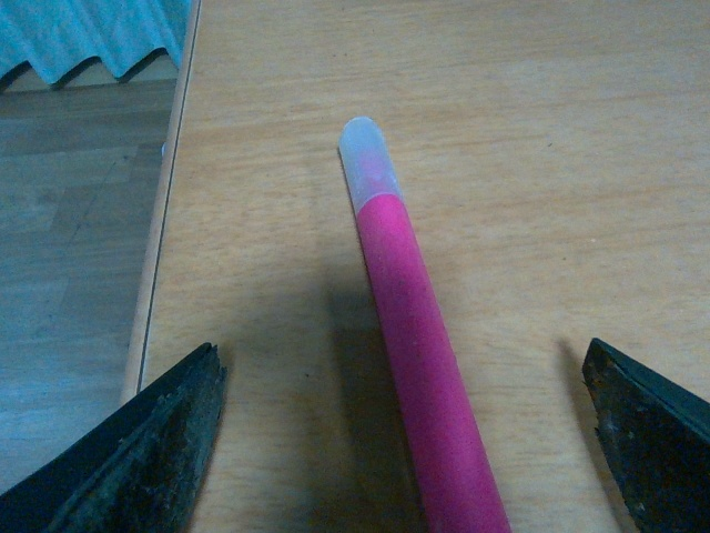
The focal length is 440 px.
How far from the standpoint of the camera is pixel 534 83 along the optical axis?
0.186 meters

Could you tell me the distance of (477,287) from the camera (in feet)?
0.415

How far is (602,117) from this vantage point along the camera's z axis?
0.172m

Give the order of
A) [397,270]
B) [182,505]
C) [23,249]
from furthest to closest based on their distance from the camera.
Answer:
[23,249]
[397,270]
[182,505]

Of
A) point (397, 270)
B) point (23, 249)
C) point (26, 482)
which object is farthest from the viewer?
point (23, 249)

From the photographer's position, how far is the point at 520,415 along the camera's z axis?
0.106 meters

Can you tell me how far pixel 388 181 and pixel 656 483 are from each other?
0.098 metres

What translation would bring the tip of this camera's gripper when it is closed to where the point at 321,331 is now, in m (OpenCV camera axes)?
(-0.019, -0.002, 0.020)

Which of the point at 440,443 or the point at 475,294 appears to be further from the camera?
the point at 475,294

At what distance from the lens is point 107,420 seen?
0.073 metres

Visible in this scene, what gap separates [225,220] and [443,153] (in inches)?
3.16

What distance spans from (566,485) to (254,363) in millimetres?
80

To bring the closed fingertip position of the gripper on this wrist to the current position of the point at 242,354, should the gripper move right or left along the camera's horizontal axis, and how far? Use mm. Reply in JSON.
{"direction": "left", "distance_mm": 40}

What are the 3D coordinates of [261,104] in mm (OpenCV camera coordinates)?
(-38, -69, 182)

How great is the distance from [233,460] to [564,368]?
0.279 feet

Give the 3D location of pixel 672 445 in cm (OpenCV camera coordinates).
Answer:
(5.4, 2.9, 7.4)

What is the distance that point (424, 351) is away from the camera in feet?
0.332

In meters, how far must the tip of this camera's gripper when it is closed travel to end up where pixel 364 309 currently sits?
0.026

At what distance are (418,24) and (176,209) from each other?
0.501 ft

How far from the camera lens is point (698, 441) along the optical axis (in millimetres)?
69

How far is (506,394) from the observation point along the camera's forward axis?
4.29 inches

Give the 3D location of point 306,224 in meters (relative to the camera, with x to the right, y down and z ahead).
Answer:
(-0.015, -0.015, 0.144)

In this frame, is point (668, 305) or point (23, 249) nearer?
point (668, 305)

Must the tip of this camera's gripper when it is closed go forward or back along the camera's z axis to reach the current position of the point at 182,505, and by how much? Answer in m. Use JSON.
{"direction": "back", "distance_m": 0.020}

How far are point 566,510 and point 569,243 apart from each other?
0.075 meters

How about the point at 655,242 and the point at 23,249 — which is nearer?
the point at 655,242

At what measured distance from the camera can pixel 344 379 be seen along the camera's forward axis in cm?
11.4
